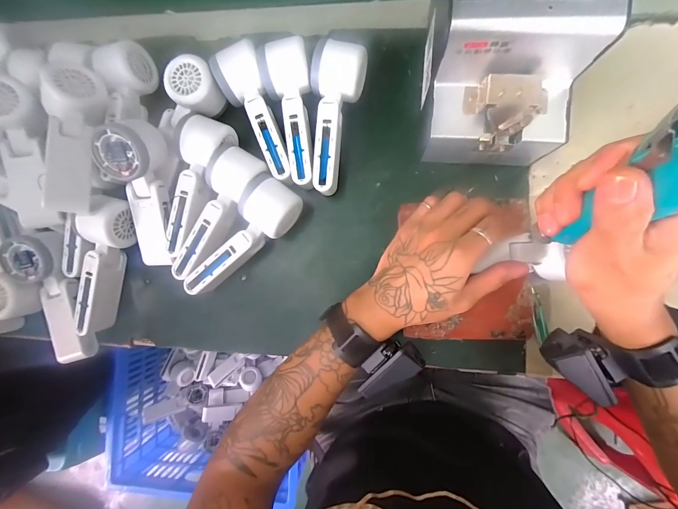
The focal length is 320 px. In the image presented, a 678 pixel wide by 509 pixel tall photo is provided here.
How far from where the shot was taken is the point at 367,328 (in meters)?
0.296

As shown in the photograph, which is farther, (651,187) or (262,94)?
(262,94)

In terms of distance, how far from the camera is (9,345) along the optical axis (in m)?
0.457

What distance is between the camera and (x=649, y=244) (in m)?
0.183

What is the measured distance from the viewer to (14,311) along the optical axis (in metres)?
0.379

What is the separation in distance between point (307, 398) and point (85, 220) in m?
0.318

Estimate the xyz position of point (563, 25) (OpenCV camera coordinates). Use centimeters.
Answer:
(16.5, -16.9, 23.2)

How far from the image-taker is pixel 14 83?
339 millimetres

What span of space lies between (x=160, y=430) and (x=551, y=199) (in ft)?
3.408

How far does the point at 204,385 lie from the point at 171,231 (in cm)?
63.5

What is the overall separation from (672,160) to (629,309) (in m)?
0.126

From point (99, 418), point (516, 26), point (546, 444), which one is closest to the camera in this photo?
point (516, 26)

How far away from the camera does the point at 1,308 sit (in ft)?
1.203

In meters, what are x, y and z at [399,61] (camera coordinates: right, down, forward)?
(0.074, -0.233, 0.381)

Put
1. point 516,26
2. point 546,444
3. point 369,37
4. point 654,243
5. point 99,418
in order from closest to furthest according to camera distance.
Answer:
point 654,243 → point 516,26 → point 369,37 → point 99,418 → point 546,444

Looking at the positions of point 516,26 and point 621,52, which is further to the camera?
point 621,52

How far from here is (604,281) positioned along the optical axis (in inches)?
8.06

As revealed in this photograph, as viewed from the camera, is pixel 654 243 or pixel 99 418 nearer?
pixel 654 243

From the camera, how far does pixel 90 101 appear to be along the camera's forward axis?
350 mm

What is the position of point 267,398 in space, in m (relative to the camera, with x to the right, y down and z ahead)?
(-0.072, 0.145, 0.318)

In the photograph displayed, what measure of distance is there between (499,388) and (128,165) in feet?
1.913

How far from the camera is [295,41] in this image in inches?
13.40

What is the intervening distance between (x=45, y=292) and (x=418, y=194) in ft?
1.542
